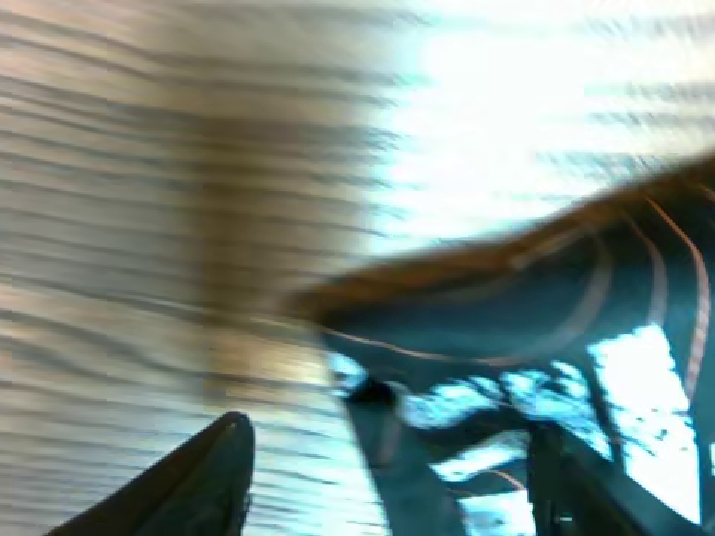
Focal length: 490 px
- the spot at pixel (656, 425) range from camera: 113 mm
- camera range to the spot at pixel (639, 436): 113 mm
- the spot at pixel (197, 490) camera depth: 73 mm
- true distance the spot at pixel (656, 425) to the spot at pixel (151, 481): 111 mm
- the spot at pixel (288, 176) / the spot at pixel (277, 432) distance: 60 mm
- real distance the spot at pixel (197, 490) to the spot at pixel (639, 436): 102 mm
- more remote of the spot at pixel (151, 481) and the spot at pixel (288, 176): The spot at pixel (288, 176)
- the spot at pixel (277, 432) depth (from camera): 117 mm
